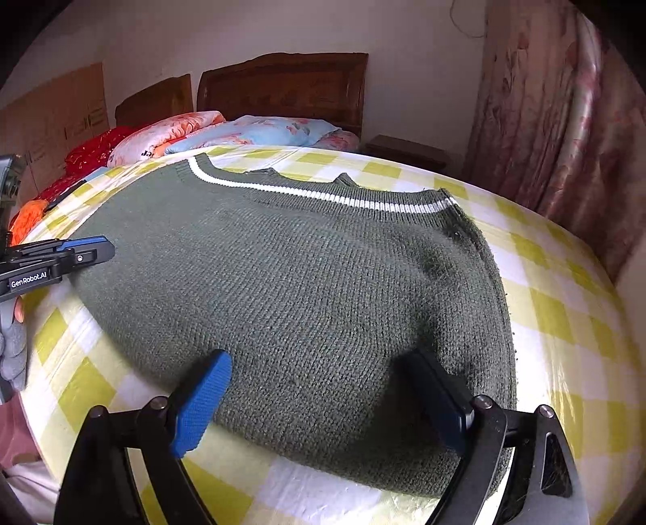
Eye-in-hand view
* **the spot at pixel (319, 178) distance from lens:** 319 millimetres
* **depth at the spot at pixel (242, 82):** 1423 millimetres
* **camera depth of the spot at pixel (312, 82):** 1292 millimetres
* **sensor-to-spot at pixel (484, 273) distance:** 142 millimetres
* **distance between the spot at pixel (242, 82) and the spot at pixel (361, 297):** 2142 millimetres
